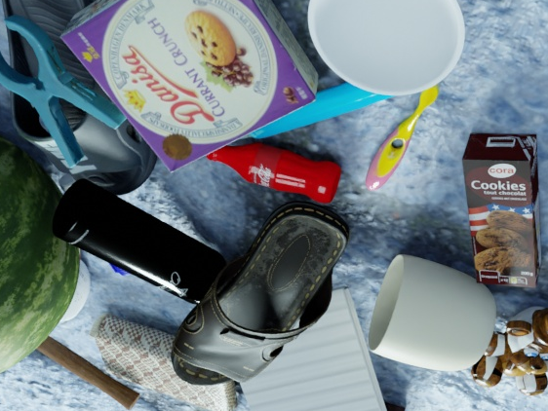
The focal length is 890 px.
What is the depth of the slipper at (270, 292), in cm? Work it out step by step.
Opposite edges: (339, 215), (189, 382)
True size parallel to the image plane ≈ 21.5 cm
Size in pixels = √((339 − 189)² + (382 − 215)²) = 224 px
Depth = focal length × true size / size in pixels = 890 × 21.5 / 224 = 85.4 cm
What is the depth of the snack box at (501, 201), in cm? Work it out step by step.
Opposite edges: (500, 134), (501, 285)
True size parallel to the image plane ≈ 12.5 cm
Size in pixels = √((501 − 500)² + (285 − 134)²) = 151 px
Depth = focal length × true size / size in pixels = 890 × 12.5 / 151 = 73.7 cm
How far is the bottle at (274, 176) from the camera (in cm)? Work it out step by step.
Opposite edges: (208, 154), (337, 187)
True size parallel to the image plane ≈ 11.7 cm
Size in pixels = √((337 − 208)² + (187 − 154)²) = 133 px
Depth = focal length × true size / size in pixels = 890 × 11.7 / 133 = 78.3 cm
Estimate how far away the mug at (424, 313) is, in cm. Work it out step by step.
Opposite edges: (377, 298), (492, 336)
True size parallel to the image plane ≈ 11.3 cm
Size in pixels = √((492 − 377)² + (336 − 298)²) = 121 px
Depth = focal length × true size / size in pixels = 890 × 11.3 / 121 = 83.1 cm
